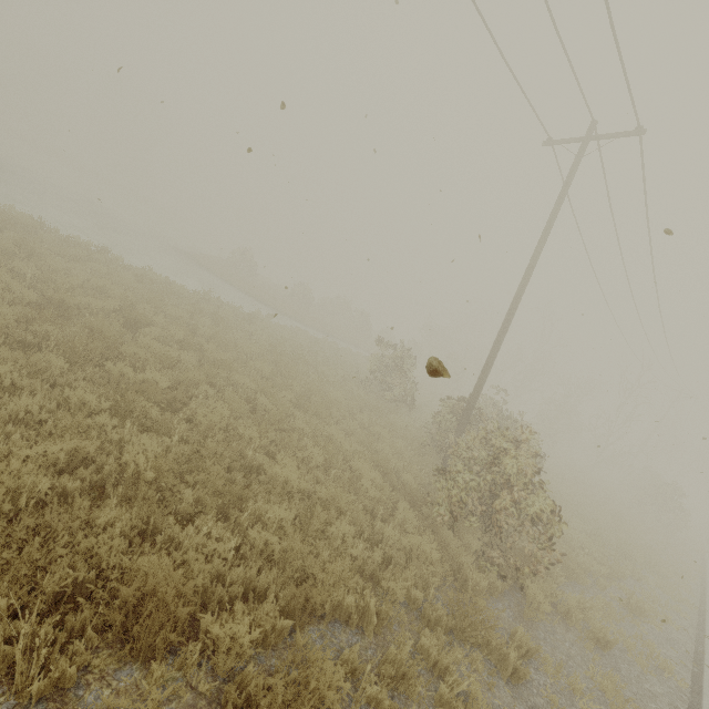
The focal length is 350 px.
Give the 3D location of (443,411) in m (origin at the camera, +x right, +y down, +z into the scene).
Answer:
(3.01, 1.93, 11.98)

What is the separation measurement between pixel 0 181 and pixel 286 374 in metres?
20.2

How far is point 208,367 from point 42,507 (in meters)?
4.56

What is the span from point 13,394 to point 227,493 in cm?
332

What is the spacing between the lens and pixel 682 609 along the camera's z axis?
1151cm

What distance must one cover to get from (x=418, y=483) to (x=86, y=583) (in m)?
7.45

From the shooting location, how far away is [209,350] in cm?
973

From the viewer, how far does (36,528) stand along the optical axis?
351 centimetres

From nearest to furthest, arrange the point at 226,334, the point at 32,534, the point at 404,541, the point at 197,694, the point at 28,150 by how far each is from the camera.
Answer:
the point at 197,694, the point at 32,534, the point at 404,541, the point at 226,334, the point at 28,150

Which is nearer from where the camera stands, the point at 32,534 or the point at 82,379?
the point at 32,534

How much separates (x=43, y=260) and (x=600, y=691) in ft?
50.1

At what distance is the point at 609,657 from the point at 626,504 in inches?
951

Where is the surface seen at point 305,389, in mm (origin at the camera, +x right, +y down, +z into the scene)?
(-1595, 1129, 11469)

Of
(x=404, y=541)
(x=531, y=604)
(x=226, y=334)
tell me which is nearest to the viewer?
(x=404, y=541)

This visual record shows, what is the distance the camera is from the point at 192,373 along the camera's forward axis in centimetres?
772

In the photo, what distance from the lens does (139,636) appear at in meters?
3.15

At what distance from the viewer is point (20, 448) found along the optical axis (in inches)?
165

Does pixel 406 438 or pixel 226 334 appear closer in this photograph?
pixel 406 438

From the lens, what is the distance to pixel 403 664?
403cm

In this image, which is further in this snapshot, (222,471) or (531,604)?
(531,604)

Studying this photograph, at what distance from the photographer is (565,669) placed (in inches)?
229

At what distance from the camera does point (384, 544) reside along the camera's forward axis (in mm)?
6320
